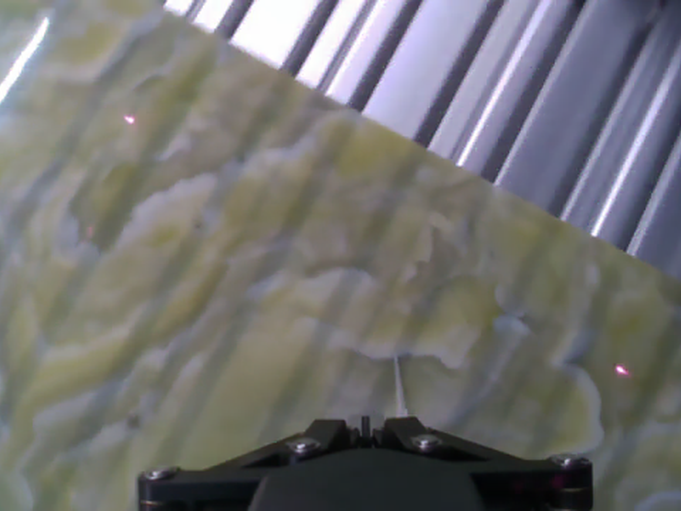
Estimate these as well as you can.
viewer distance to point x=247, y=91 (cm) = 33.5
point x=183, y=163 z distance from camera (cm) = 33.0
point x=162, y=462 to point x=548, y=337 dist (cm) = 19.7
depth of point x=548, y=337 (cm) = 31.9
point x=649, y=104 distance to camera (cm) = 33.8
